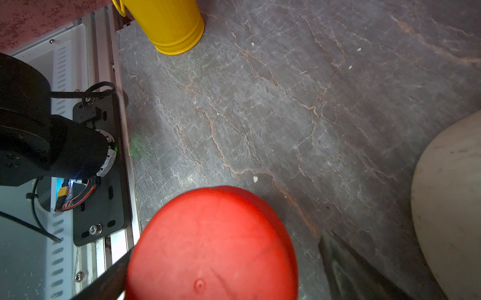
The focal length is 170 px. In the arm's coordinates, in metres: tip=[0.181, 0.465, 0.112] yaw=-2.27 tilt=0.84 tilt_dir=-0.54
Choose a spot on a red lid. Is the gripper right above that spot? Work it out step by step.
Red lid: pixel (214, 249)
Spot straight below the gripper: (238, 242)
Gap right in the picture ≈ -0.003 m
Gap up in the picture ≈ 0.002 m
Picture right, in the arm's axes = (cos(yaw), sin(yaw)) = (cos(-2.27), sin(-2.27)) = (-0.644, -0.765)
Picture up, in the arm's axes = (-sin(yaw), cos(yaw)) = (0.765, -0.644)
Move = gap right × picture right + gap up × picture up = -0.003 × (-0.644, -0.765) + 0.002 × (0.765, -0.644) = (0.003, 0.001) m
Goal = tip + move = (0.181, 0.465) + (0.003, 0.001) = (0.184, 0.466) m
Length of the move = √(0.003² + 0.001²) = 0.003 m
Lined up (within 0.02 m)? 0.003 < 0.02, so yes
